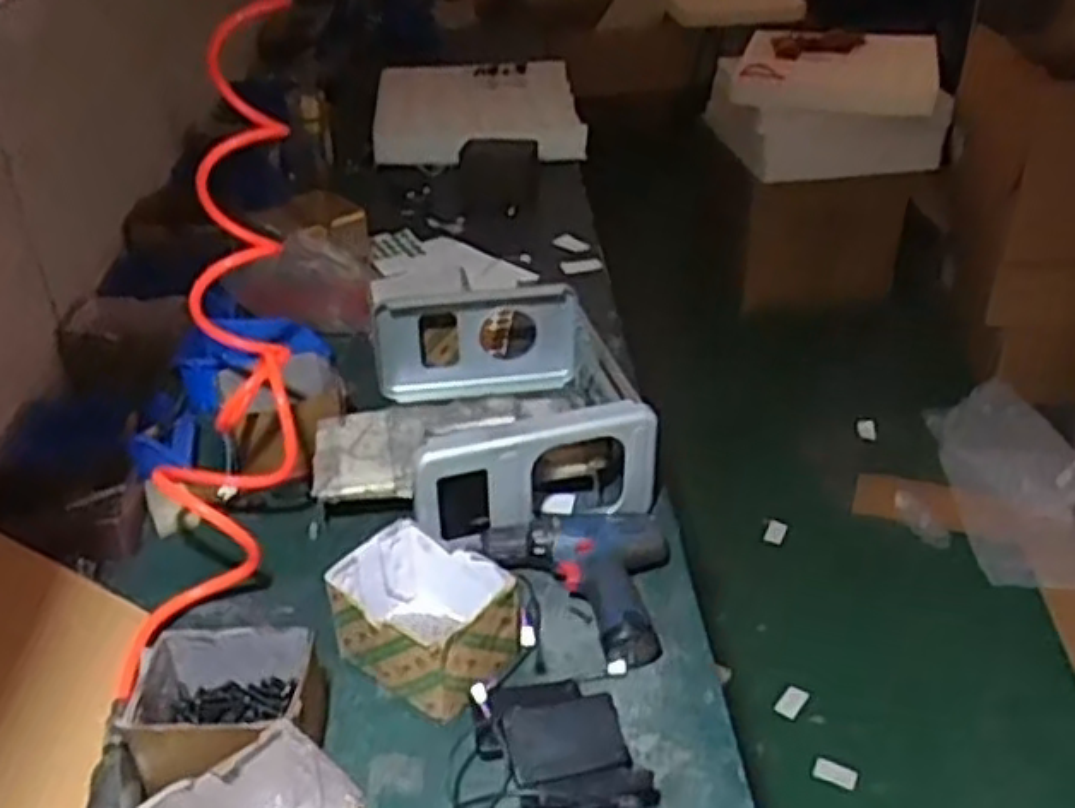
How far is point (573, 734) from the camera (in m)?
0.84
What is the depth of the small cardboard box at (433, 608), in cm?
93.1
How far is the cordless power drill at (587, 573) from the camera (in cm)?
99.5
